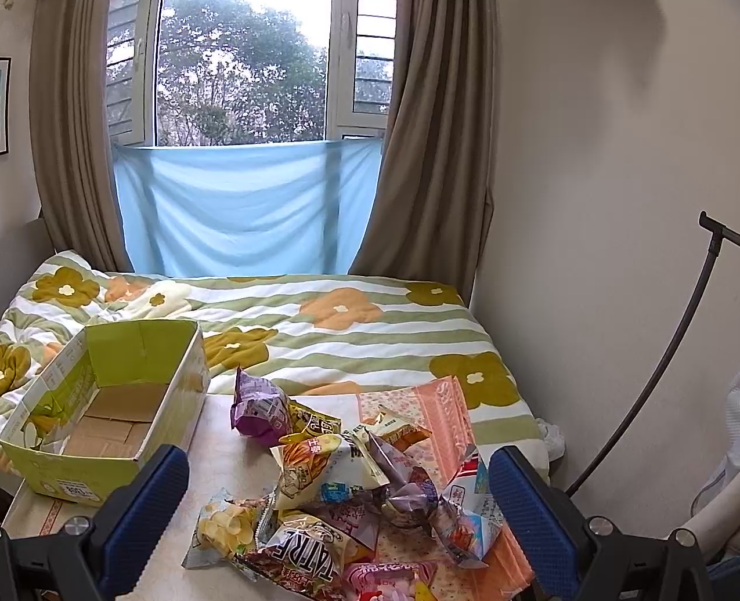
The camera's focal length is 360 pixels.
> Which is further into the scene, the pink candy bag @ (394, 596) or the purple bag @ (257, 408)?
A. the purple bag
B. the pink candy bag
A.
> Where along the depth axis is the surface at (121, 376), counting from the camera?
A. 98 cm
B. 48 cm
B.
> I'd like the distance from the camera to the surface at (127, 224).
A. 72 cm
B. 129 cm
B.
> Camera-to-surface at (74, 131) range?
A. 95 cm
B. 57 cm
A.
> Report the point-to-point distance between the purple bag @ (257, 408) and the surface at (417, 109).
A. 214 cm
B. 128 cm
B.
> camera to the surface at (417, 109) distance pls
A. 606 cm
B. 57 cm
C. 276 cm
D. 125 cm
D.
> The surface at (310, 234) and the surface at (483, 430): which is further from the camera?
A. the surface at (310, 234)
B. the surface at (483, 430)
A.
